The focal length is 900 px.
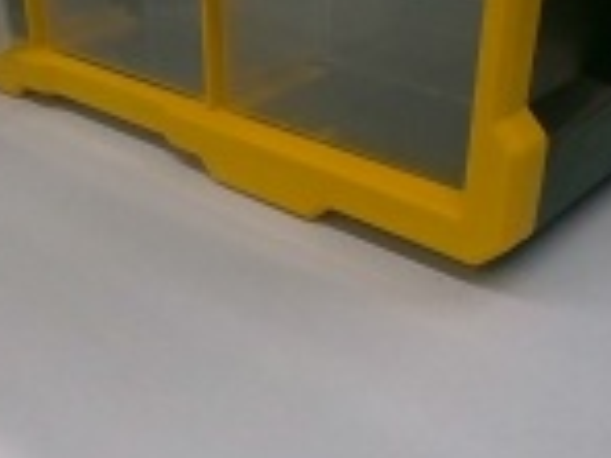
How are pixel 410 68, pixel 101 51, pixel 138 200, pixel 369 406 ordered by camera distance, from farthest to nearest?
pixel 101 51 → pixel 138 200 → pixel 410 68 → pixel 369 406

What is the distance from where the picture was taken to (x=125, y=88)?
38.3 centimetres

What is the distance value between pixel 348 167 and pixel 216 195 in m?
0.06

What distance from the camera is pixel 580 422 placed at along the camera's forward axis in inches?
9.46

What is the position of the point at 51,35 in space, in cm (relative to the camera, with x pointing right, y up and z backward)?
(-12.0, 9.2, -41.6)

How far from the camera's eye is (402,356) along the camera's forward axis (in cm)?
26.2

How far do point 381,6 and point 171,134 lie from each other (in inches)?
4.45

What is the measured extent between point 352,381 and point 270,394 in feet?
0.08

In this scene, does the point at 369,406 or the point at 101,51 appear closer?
the point at 369,406

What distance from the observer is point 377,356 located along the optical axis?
0.860ft

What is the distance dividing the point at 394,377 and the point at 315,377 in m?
0.02

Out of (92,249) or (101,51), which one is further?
(101,51)

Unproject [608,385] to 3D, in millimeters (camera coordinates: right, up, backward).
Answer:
(82, -43, -254)

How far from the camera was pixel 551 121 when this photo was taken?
0.28m

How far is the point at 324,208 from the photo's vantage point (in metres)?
0.32

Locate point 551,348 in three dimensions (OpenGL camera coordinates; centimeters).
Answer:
(7.0, -3.5, -26.8)

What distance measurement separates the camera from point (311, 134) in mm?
332

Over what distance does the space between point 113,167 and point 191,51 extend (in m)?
0.06

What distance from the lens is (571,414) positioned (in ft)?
0.80

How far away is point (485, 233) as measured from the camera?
281 millimetres

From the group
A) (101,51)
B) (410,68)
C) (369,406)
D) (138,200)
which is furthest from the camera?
(101,51)

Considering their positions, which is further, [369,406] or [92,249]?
[92,249]
